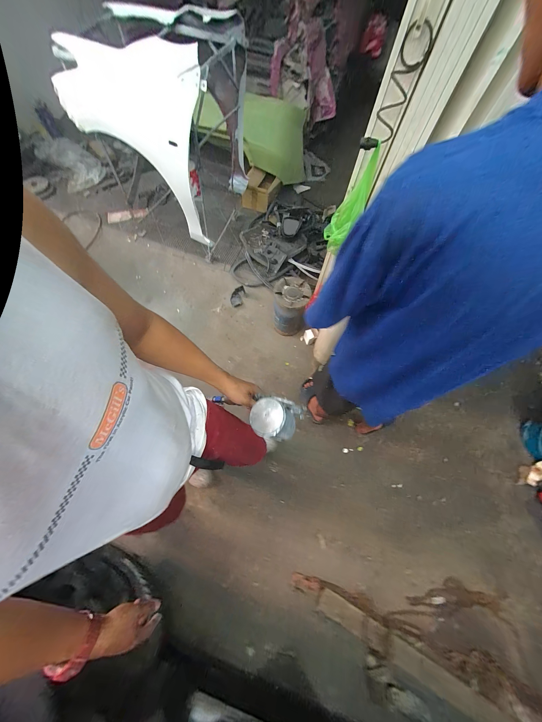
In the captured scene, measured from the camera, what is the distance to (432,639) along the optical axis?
1087mm

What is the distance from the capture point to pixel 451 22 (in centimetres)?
59.0

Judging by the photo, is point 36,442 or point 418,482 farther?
point 418,482

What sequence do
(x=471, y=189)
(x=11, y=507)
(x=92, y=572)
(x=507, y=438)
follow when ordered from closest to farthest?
(x=11, y=507) < (x=471, y=189) < (x=92, y=572) < (x=507, y=438)

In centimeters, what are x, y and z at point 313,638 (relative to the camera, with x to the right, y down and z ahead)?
(19.1, 124.4, 107.6)

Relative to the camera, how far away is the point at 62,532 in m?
0.246

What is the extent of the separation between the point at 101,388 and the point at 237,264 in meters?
1.767

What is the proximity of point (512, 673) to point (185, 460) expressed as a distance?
1796 millimetres

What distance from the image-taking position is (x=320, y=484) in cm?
133.7

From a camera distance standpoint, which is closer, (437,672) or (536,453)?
(437,672)

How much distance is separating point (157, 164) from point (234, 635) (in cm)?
220.8

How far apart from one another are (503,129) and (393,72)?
29.91 inches

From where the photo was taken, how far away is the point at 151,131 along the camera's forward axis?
43.55 inches

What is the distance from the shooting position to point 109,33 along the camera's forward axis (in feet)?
4.090

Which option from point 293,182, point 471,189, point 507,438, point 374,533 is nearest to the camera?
point 471,189

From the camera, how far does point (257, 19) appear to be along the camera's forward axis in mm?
1718

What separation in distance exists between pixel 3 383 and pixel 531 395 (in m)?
2.374

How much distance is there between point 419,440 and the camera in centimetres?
143.9

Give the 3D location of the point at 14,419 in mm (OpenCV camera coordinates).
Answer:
(-191, 44, 180)

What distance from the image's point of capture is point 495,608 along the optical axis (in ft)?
3.805

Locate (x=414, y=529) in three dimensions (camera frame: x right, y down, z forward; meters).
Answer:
(0.756, 0.890, 1.266)

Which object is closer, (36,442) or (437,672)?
(36,442)

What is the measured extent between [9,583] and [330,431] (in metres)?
1.398
